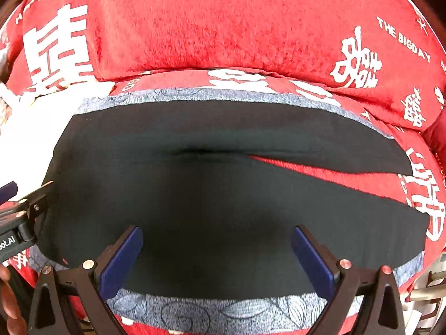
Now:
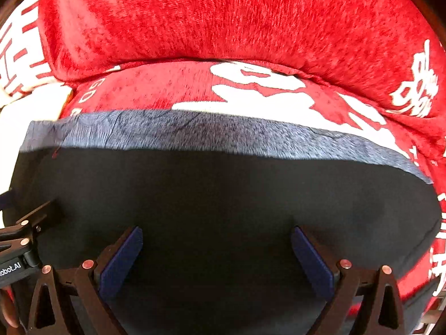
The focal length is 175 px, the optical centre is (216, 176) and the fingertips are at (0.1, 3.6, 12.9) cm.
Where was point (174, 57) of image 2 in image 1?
[186, 67]
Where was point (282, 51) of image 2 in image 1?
[248, 59]
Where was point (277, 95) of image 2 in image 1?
[247, 82]
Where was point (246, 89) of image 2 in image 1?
[228, 80]
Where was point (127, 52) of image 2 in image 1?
[155, 62]
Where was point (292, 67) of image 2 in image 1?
[256, 68]
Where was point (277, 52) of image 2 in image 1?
[245, 60]
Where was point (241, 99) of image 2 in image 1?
[226, 85]
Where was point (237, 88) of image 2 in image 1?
[223, 81]
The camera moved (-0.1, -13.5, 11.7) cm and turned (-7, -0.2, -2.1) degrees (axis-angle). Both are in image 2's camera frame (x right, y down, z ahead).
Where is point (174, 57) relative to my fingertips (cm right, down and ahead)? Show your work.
Same point in image 1: (186, 67)
Lens distortion: too large to triangulate
Estimated depth ≈ 20.5 cm
Right of the camera ≈ -6.0 cm
Down from the camera ≈ -17.1 cm
Offset = (right, down, depth) - fingertips = (-6.0, -17.1, 20.5) - (0.1, 3.6, 12.9) = (-6.1, -20.7, 7.6) cm
Would closing now pinch that exact spot? no
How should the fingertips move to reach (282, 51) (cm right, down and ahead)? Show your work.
Same point in image 1: (248, 59)
Lens distortion: too large to triangulate
Estimated depth ≈ 16.7 cm
Right of the camera ≈ 8.3 cm
Down from the camera ≈ -15.7 cm
Offset = (right, down, depth) - fingertips = (8.3, -15.7, 16.7) - (0.1, 3.6, 12.9) = (8.2, -19.3, 3.8) cm
Would closing now pinch that exact spot? no
